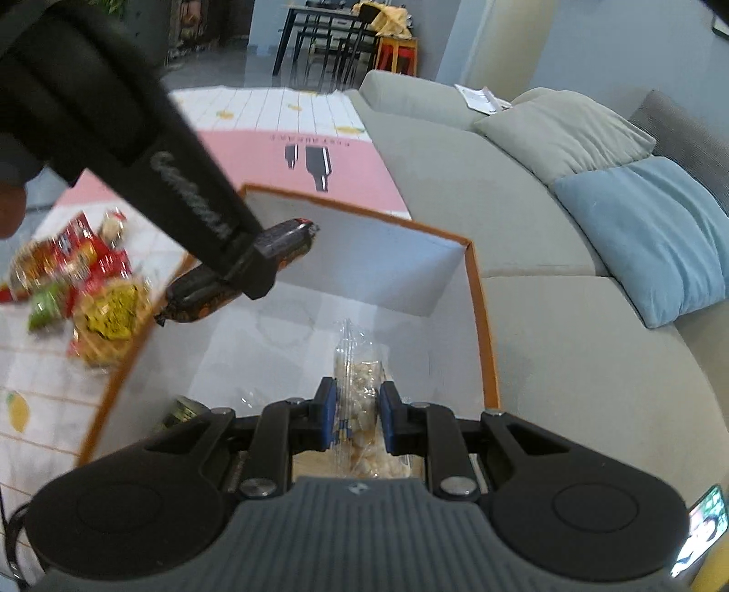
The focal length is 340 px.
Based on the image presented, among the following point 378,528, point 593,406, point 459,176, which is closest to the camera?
point 378,528

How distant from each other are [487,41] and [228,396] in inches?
110.88

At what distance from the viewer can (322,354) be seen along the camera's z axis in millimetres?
318

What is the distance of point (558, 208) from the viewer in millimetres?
676

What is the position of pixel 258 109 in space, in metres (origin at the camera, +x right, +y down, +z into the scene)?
(-0.258, -0.502, 0.735)

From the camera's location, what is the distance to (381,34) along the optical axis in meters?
2.173

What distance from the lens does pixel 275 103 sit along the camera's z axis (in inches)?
30.94

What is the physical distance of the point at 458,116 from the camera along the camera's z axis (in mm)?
1005

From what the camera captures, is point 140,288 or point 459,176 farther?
point 459,176

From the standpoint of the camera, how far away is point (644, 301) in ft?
1.503

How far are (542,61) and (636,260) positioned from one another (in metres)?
1.425

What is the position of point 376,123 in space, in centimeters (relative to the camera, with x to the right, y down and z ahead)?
(4.4, -48.2, 80.5)

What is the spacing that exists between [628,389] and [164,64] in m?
4.489

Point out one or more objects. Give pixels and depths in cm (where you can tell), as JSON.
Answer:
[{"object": "orange-rimmed box", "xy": [478, 292], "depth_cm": 25.5}, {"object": "clear puffed-snack bag", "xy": [358, 387]}]

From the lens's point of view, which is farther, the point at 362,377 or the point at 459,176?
the point at 459,176

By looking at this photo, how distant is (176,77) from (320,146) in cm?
309.6

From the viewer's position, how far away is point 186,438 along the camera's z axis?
0.242 ft

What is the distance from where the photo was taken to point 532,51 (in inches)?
73.40
